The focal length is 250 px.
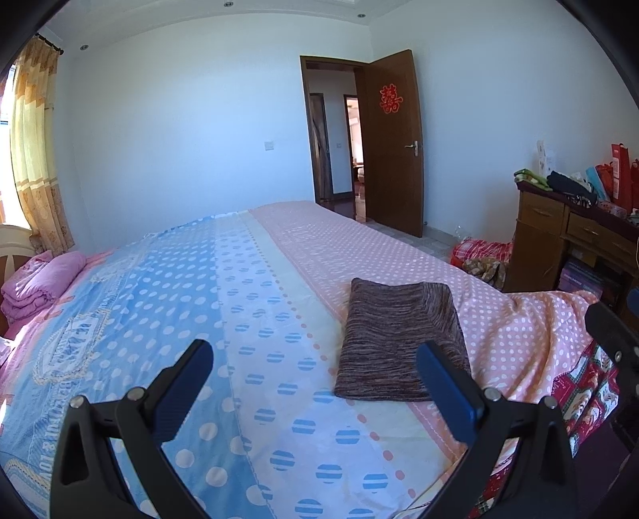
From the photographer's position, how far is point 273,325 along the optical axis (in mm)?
475

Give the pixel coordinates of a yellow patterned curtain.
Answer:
(34, 144)

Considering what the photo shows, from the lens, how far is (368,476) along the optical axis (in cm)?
20.6

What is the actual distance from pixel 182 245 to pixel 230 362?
0.817m

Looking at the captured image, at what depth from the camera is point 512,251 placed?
1050 mm

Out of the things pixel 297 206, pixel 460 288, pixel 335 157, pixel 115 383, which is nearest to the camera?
pixel 115 383

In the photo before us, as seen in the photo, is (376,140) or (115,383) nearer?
(115,383)

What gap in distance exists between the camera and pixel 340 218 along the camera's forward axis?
3.621 feet

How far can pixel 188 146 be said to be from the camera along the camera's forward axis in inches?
74.34

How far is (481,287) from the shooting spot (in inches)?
19.27

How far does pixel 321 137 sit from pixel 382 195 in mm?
1975

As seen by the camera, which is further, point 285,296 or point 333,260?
point 333,260

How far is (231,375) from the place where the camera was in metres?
0.361

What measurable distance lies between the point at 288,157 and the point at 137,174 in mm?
1554

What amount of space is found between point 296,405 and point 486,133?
7.122 ft

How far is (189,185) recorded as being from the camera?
2038mm

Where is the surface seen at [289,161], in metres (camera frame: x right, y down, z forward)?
(-0.237, -1.136, 2.329)

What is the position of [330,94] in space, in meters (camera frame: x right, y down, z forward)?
(0.328, -3.221, 3.562)
